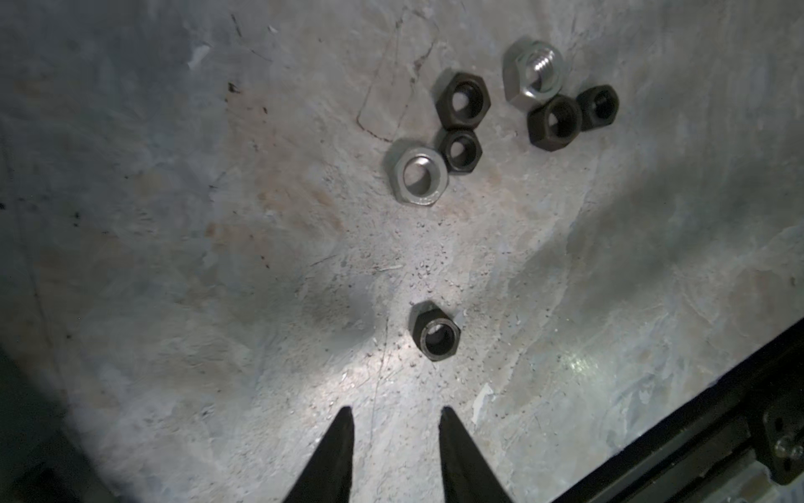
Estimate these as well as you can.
### Is the black hex nut at pixel <599, 100> to the right or left of the gripper in the image? Answer in JSON.
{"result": "right"}

### Does the tall silver nut at pixel <534, 72> lie more than 21 centimetres away from the gripper's fingertips in a direct line? Answer in JSON.
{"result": false}

### what vertical direction in the picture gets the gripper closer to the black hex nut at pixel <599, 100>, down or up? Answer in JSON.
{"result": "up"}

